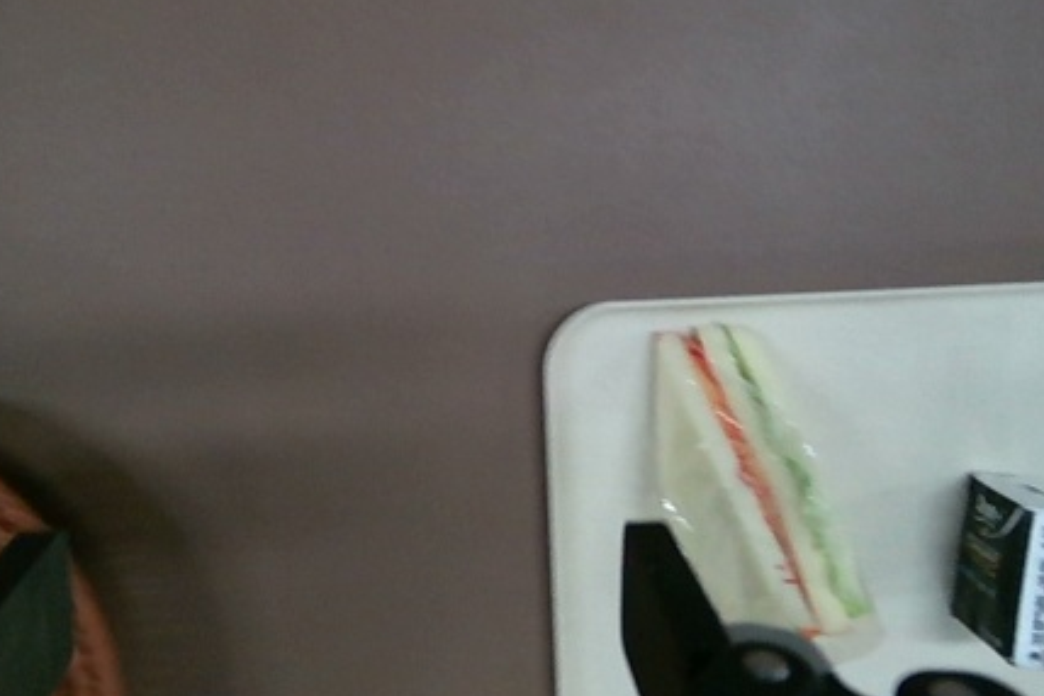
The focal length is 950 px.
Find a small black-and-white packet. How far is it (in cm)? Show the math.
Location: (1013, 568)
Edge pixels: (1004, 657), (1022, 482)
Apparent size = √((1022 - 1004)² + (657 - 482)²) = 176 px
Real size ≈ 7.6 cm
Depth = focal length · real size / apparent size = 950 · 7.6 / 176 = 41.0 cm
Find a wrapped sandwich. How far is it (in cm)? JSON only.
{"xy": [760, 473], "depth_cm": 46.1}
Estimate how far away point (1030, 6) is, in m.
0.458
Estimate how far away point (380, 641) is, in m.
0.466
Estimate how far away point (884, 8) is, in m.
0.458
